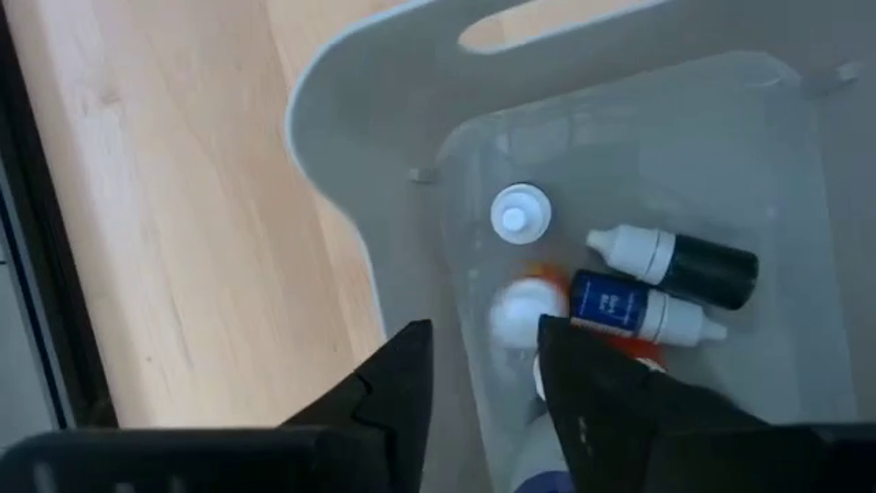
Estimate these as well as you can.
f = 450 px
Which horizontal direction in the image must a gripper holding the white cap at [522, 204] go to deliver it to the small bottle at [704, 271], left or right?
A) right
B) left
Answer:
A)
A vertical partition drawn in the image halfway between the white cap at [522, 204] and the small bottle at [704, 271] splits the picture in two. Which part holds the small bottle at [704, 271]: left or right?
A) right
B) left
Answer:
A)
